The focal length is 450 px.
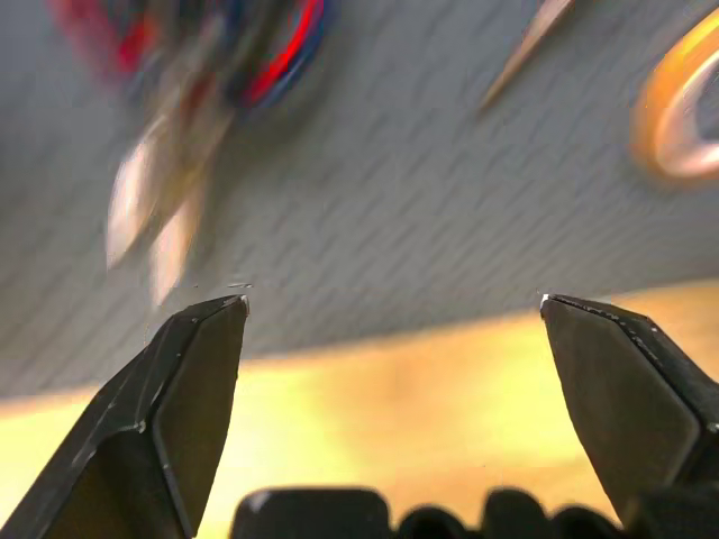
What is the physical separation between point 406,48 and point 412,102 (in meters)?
0.030

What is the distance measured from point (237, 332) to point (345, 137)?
17.5 centimetres

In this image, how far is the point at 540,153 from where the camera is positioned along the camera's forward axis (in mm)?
304

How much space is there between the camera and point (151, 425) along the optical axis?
0.061m

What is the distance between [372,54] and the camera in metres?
0.219

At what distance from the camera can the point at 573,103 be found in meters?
0.279

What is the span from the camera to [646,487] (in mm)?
70

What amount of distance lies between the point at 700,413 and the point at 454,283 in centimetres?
32.0

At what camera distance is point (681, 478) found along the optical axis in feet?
0.209

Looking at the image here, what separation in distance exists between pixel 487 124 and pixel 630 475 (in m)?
0.237

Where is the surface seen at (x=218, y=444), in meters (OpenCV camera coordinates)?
(-0.027, 0.032, 0.084)

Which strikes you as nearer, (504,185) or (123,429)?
(123,429)

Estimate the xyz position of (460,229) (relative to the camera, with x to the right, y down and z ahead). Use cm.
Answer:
(7.7, -3.3, 33.8)

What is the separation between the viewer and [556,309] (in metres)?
0.102

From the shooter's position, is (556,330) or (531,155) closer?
(556,330)

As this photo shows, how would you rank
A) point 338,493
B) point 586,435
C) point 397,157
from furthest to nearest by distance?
1. point 397,157
2. point 586,435
3. point 338,493

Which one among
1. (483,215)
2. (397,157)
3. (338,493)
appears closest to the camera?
(338,493)

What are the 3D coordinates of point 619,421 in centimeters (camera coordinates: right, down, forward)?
(4.6, 2.6, 7.7)

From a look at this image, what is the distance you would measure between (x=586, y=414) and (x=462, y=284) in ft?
0.975

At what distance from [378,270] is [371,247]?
0.088ft

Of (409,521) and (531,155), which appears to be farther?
(531,155)

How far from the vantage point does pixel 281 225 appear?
282 mm

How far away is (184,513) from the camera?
68 millimetres
